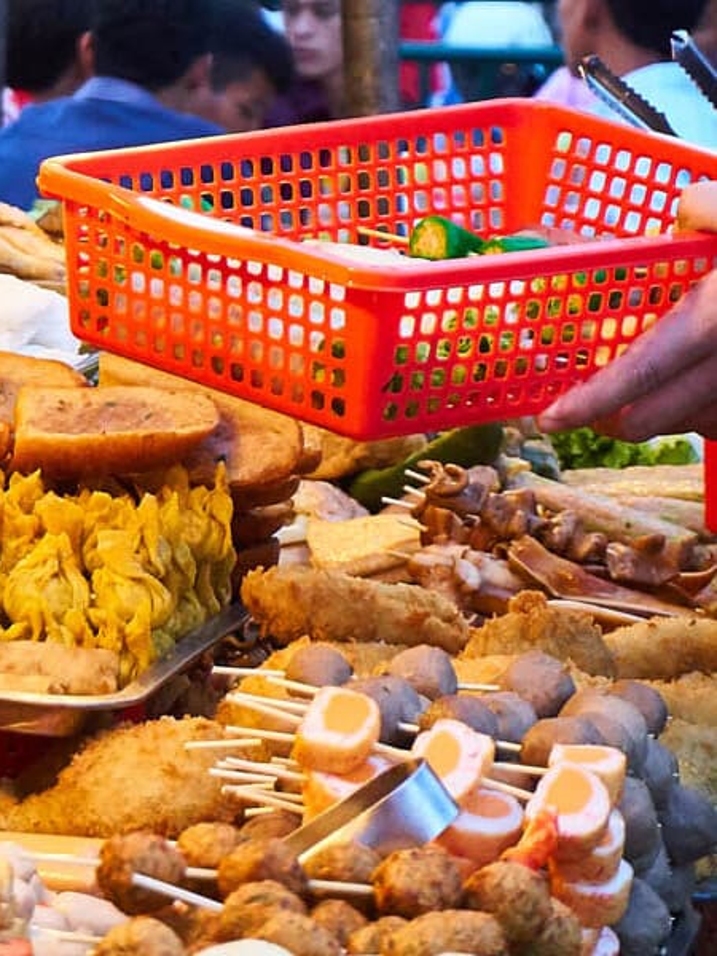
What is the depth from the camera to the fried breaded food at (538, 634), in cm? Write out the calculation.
Edges: (463, 649), (615, 670)
Real span parallel to the image plane: about 8.0 cm
Apparent span = sqrt((615 - 463)^2 + (670 - 649)^2) = 153 px
Focal length: about 4480 px
Distance from the camera = focal length * real span / apparent span = 4480 * 8.0 / 153 = 234.2 cm
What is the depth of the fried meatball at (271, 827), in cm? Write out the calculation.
Edges: (241, 827), (302, 823)
Real span parallel to the image plane: about 2.9 cm
Apparent span = sqrt((302 - 241)^2 + (827 - 823)^2) = 61 px
Distance from the camera = focal length * real span / apparent span = 4480 * 2.9 / 61 = 213.0 cm
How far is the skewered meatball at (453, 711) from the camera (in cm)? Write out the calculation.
Edges: (417, 719), (498, 726)
Real span parallel to the image plane: about 3.9 cm
Apparent span = sqrt((498 - 417)^2 + (726 - 719)^2) = 81 px
Distance from the camera = focal length * real span / apparent span = 4480 * 3.9 / 81 = 215.7 cm
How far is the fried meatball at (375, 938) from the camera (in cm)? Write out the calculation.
Edges: (346, 951), (405, 921)
Real span parallel to the image plane: about 3.0 cm
Apparent span = sqrt((405 - 346)^2 + (951 - 921)^2) = 66 px
Distance from the camera = focal length * real span / apparent span = 4480 * 3.0 / 66 = 203.6 cm
